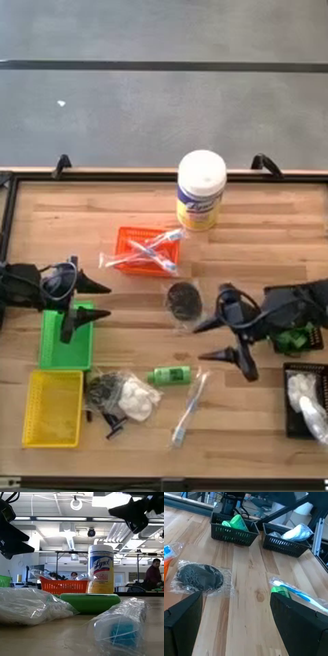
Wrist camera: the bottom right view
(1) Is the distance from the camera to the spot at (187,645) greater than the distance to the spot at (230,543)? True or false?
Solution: False.
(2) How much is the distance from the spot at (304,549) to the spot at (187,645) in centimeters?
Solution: ~51.2 cm.
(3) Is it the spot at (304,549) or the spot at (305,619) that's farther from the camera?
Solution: The spot at (304,549).
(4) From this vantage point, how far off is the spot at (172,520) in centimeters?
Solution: ~47.6 cm.
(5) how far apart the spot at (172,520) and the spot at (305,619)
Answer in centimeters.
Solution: ~53.4 cm.
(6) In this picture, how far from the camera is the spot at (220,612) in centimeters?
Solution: ~25.7 cm.
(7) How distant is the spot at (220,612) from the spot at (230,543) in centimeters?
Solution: ~27.4 cm.
